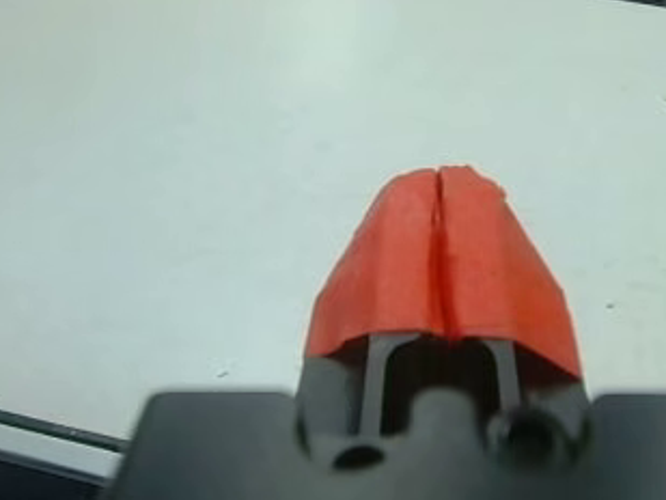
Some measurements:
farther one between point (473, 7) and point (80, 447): point (473, 7)
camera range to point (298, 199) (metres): 0.309
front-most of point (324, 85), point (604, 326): point (604, 326)
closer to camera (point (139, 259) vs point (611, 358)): point (611, 358)
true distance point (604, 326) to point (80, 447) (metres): 0.184
